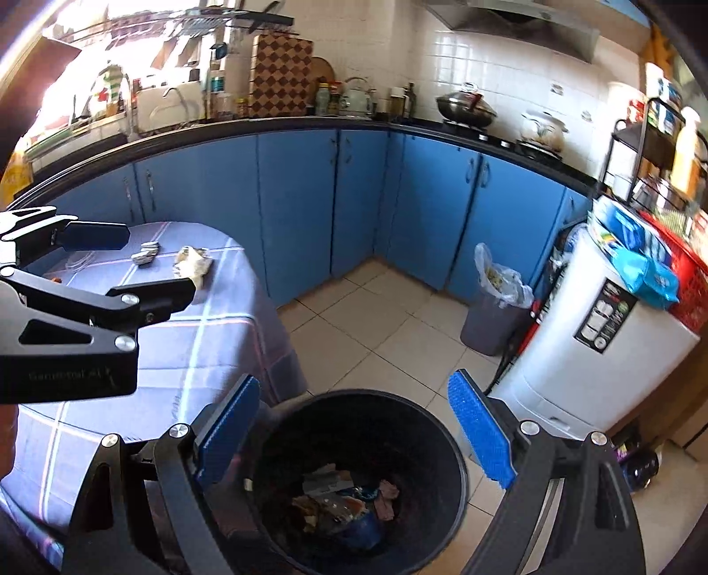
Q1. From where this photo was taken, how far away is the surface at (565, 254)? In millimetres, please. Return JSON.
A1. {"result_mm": 543}

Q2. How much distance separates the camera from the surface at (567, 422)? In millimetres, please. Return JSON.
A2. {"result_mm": 436}

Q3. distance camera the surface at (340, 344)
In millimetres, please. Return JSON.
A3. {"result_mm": 1051}

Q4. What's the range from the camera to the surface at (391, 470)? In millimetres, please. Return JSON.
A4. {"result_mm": 364}

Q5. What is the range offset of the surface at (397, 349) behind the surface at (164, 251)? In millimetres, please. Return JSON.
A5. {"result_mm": 684}

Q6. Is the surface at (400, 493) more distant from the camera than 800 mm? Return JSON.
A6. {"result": false}

